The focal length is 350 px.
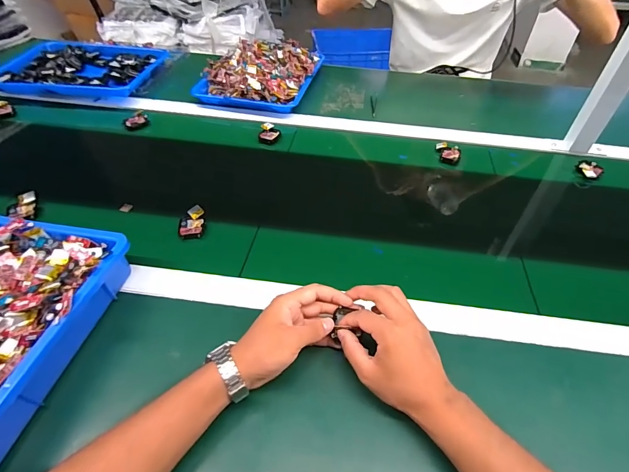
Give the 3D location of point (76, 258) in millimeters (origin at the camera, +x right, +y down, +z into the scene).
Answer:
(-275, 24, 442)

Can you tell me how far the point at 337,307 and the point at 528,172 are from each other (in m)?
0.90

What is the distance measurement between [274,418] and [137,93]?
2.505 feet

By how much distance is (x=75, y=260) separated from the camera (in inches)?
17.39

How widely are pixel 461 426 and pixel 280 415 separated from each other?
181 mm

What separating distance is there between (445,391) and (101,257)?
41.1 centimetres

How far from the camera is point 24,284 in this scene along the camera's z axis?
1.412 feet

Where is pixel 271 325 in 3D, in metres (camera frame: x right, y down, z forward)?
(-0.042, 0.090, 0.372)

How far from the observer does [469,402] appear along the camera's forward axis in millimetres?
338

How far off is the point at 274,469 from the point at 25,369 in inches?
9.89

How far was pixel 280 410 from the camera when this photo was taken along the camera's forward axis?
15.25 inches

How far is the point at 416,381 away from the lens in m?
0.33

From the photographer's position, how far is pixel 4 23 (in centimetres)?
96.1

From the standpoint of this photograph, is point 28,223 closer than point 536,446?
No

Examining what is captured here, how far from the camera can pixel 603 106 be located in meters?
0.58

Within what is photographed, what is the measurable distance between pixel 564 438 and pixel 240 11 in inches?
65.75

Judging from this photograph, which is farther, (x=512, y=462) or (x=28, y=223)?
(x=28, y=223)

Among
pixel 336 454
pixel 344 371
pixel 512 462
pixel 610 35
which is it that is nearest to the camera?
pixel 512 462

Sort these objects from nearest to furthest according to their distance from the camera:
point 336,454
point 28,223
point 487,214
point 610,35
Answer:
point 336,454 < point 28,223 < point 610,35 < point 487,214

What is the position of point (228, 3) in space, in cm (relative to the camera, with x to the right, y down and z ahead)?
(-34.3, -95.3, 140.5)

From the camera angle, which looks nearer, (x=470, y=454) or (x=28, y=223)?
(x=470, y=454)

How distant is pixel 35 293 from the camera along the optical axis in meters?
0.41

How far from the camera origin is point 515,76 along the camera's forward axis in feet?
7.22
